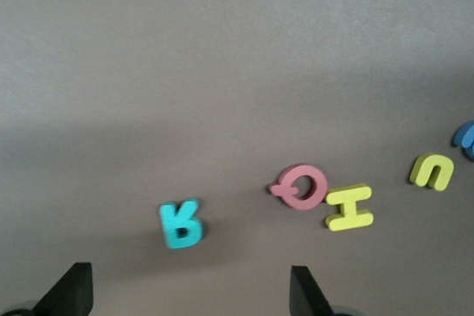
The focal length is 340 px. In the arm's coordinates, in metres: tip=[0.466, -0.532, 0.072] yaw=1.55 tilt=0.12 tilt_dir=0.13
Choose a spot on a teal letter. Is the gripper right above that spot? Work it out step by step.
Teal letter: at (182, 223)
Where the gripper would land: (196, 223)
Gap right in the picture ≈ -0.010 m
Gap up in the picture ≈ 0.000 m
Picture right, in the arm's axes = (cos(yaw), sin(yaw)) = (cos(1.55), sin(1.55)) = (0.021, 1.000)
Picture up, in the arm's axes = (-sin(yaw), cos(yaw)) = (-1.000, 0.021)
Move = gap right × picture right + gap up × picture up = -0.010 × (0.021, 1.000) + 0.000 × (-1.000, 0.021) = (0.000, -0.010) m
Goal = tip + move = (0.466, -0.532) + (0.000, -0.010) = (0.466, -0.542) m
Distance to move = √(0.000² + (-0.010)²) = 0.010 m
Lined up (within 0.02 m)? 0.010 < 0.02, so yes
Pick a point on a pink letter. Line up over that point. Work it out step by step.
Pink letter: at (300, 187)
Where the gripper would land: (196, 223)
Gap right in the picture ≈ 0.075 m
Gap up in the picture ≈ 0.023 m
Picture right, in the arm's axes = (cos(yaw), sin(yaw)) = (cos(1.55), sin(1.55)) = (0.021, 1.000)
Picture up, in the arm's axes = (-sin(yaw), cos(yaw)) = (-1.000, 0.021)
Move = gap right × picture right + gap up × picture up = 0.075 × (0.021, 1.000) + 0.023 × (-1.000, 0.021) = (-0.021, 0.075) m
Goal = tip + move = (0.466, -0.532) + (-0.021, 0.075) = (0.445, -0.457) m
Distance to move = √((-0.021)² + 0.075²) = 0.078 m
Already lined up (within 0.02 m)? 0.078 ≥ 0.02, so no
